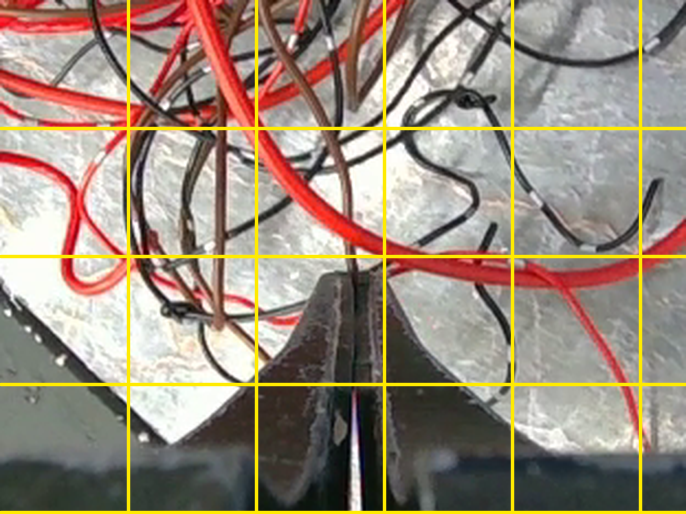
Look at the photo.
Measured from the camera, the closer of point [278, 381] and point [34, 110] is point [278, 381].
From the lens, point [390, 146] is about 182 millimetres away.
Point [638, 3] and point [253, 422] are 112 millimetres apart.
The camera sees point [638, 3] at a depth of 155 millimetres.
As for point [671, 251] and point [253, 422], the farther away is point [671, 251].
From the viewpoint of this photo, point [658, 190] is 161 millimetres away.
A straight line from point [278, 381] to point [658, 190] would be 95 millimetres long.
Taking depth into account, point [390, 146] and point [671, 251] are 61 millimetres apart.
